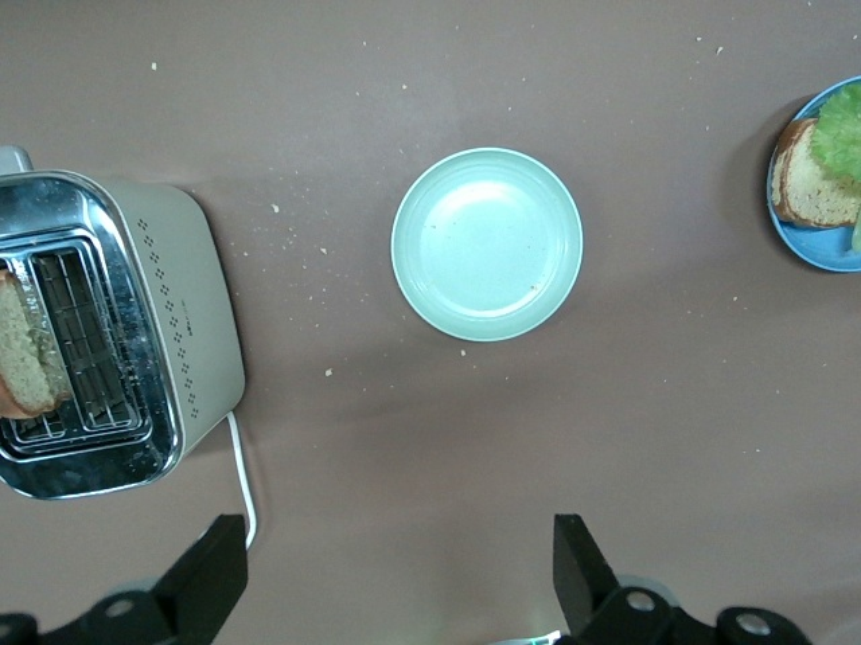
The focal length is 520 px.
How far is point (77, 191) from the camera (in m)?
0.365
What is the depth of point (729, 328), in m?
0.592
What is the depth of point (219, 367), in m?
0.503
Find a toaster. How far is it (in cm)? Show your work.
Position in the image: (115, 262)
Endpoints: (122, 180), (122, 488)
Size in the image = 488 - 180 = 308 px
Real size: about 24.5 cm
Depth = focal length * real size / size in the image = 520 * 24.5 / 308 = 41.4 cm
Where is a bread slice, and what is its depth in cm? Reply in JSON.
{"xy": [34, 379], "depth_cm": 37.8}
